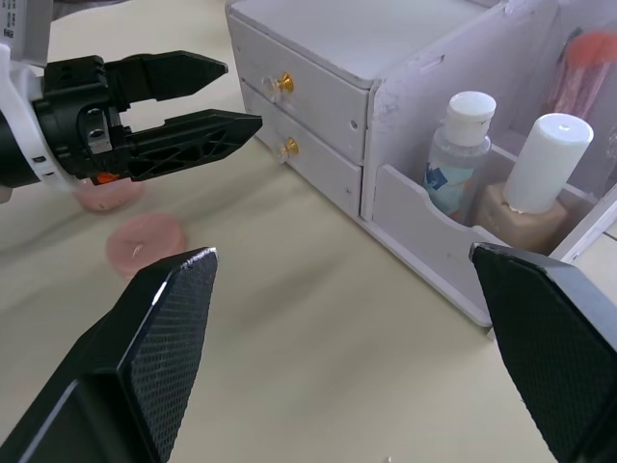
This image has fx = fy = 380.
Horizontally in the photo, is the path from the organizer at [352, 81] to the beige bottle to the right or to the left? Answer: right
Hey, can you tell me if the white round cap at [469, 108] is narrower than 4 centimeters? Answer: yes
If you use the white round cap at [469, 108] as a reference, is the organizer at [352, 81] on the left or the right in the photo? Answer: left
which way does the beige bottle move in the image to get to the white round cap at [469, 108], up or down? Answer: up
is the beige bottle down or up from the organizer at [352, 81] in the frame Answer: down
